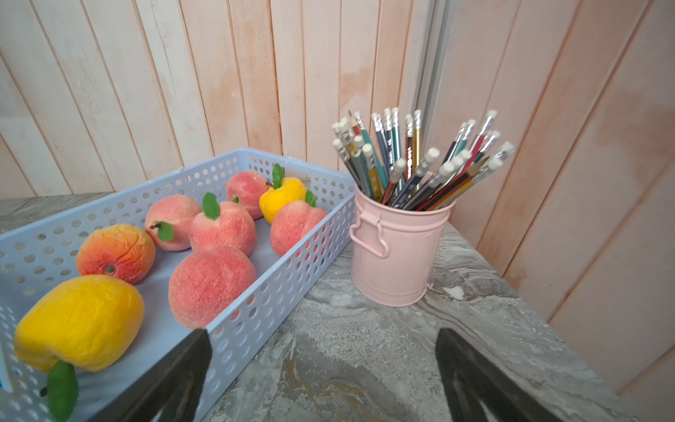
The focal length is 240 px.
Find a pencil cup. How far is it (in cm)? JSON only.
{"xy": [394, 236], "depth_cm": 20.5}
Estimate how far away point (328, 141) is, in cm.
48.0
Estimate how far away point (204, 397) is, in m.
0.17
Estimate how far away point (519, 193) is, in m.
0.29
